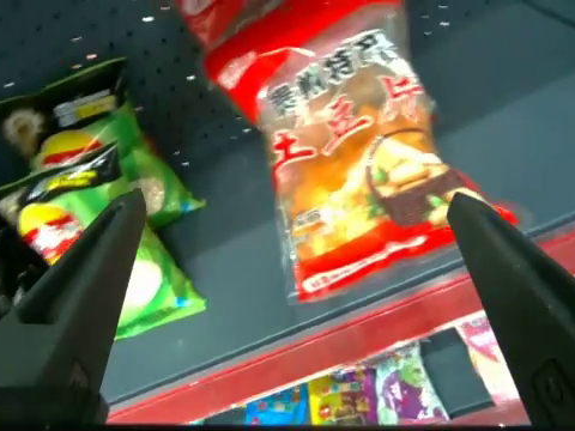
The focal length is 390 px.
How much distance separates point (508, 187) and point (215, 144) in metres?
0.342

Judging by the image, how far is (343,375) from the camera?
0.671m

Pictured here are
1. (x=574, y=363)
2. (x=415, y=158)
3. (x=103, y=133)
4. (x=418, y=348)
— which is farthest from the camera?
(x=418, y=348)

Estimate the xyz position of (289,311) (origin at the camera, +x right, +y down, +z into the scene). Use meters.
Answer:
(0.001, 0.084, 0.339)

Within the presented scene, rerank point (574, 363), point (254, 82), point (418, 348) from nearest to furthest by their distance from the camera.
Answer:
point (574, 363) < point (254, 82) < point (418, 348)

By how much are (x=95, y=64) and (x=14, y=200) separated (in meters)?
0.171

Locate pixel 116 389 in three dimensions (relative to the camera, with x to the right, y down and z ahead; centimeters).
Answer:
(-16.2, 16.6, 36.5)

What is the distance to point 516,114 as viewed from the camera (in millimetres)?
367

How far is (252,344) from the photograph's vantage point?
1.101ft

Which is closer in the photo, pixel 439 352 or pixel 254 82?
pixel 254 82

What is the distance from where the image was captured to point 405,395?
0.611 m

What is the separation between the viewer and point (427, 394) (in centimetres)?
60.2

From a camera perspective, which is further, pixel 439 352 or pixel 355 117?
pixel 439 352

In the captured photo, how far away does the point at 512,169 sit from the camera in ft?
1.097

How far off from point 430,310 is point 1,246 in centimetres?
48.3

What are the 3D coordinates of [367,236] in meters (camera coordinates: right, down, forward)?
(0.061, 0.017, 0.310)

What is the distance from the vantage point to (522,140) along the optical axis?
1.138 ft

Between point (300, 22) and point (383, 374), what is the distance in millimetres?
530

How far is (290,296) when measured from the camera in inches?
13.61

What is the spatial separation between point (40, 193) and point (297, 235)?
23.9 cm

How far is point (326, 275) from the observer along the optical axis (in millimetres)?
328

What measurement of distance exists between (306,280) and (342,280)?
0.031m

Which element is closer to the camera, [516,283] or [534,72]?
[516,283]
